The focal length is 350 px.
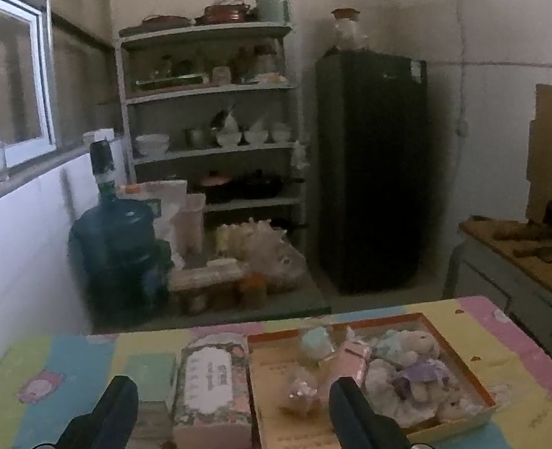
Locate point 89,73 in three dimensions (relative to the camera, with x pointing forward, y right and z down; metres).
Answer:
(1.793, -1.073, -0.965)

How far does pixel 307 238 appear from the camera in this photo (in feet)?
7.917

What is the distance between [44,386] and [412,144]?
205.9 cm

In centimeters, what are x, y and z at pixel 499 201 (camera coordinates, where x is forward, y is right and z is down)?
(162.9, 119.6, -17.4)

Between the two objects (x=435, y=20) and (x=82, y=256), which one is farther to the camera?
(x=435, y=20)

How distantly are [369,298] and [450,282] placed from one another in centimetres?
61.9

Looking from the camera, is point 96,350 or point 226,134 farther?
point 226,134

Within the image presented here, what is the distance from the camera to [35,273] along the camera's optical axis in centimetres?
70.6

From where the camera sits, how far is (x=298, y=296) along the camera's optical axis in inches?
47.06

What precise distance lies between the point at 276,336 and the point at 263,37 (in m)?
2.085

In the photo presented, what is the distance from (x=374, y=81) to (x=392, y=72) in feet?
0.403

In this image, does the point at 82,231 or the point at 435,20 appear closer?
the point at 82,231

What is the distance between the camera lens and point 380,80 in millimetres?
1794

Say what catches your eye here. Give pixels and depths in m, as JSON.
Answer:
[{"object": "floral tissue box", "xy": [212, 395], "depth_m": 0.348}, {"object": "shallow cardboard tray", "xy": [301, 447], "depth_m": 0.335}, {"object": "pink packet", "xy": [350, 358], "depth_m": 0.413}]

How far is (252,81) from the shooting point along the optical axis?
197.6cm

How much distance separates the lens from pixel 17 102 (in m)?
0.864

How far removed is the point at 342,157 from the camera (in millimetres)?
1949

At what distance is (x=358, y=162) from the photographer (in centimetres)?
194.3
